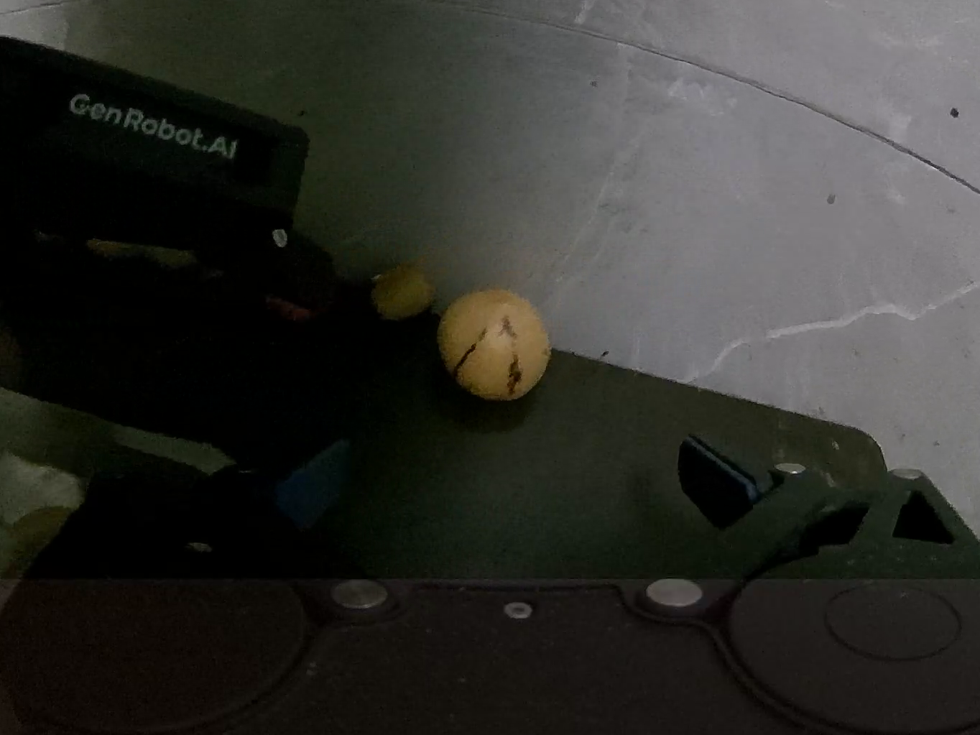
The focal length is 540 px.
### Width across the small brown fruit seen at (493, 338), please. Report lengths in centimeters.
I'd say 3.9 cm.

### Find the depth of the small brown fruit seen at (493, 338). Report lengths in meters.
Maybe 0.191 m.

